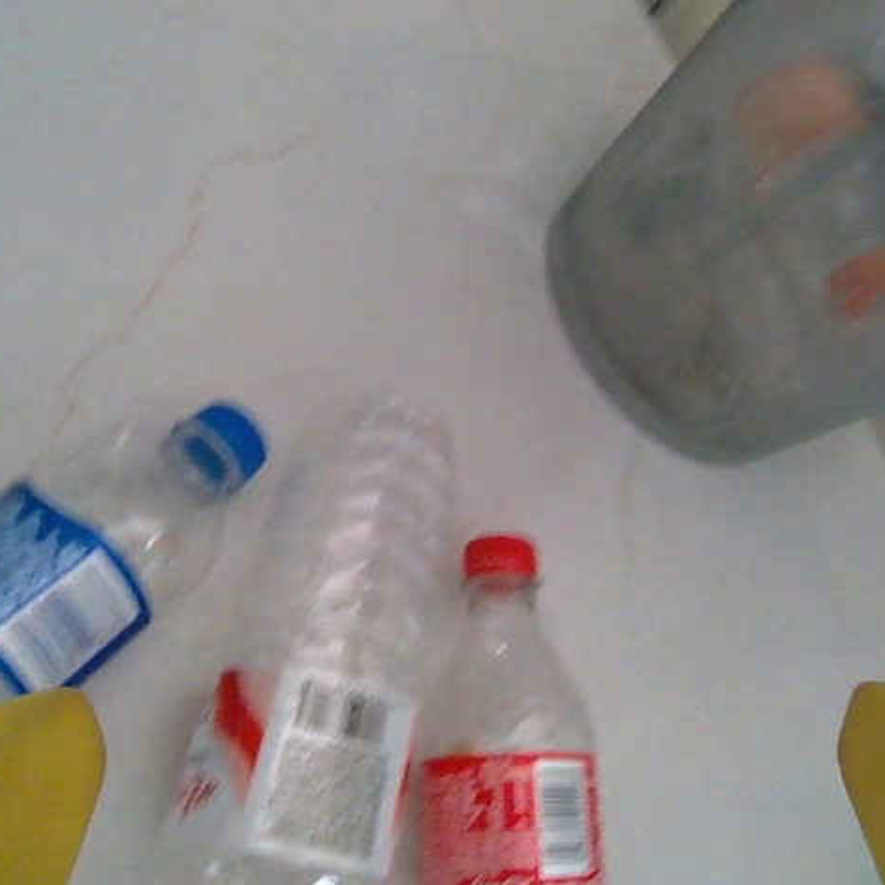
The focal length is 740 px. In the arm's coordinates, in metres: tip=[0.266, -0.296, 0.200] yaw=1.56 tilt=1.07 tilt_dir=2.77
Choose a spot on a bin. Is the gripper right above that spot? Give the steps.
Bin: at (793, 263)
Where the gripper would land: (191, 798)
Gap right in the picture ~ 0.214 m
Gap up in the picture ~ 0.225 m
Picture right, in the arm's axes = (cos(yaw), sin(yaw)) = (cos(1.56), sin(1.56)) = (0.011, 1.000)
Picture up, in the arm's axes = (-sin(yaw), cos(yaw)) = (-1.000, 0.011)
Move = gap right * picture right + gap up * picture up = 0.214 * (0.011, 1.000) + 0.225 * (-1.000, 0.011) = (-0.223, 0.216) m
Target = tip + move = (0.266, -0.296) + (-0.223, 0.216) = (0.043, -0.080) m
Distance to move = sqrt((-0.223)**2 + 0.216**2) = 0.310 m
Lined up (within 0.02 m)? 0.310 >= 0.02, so no
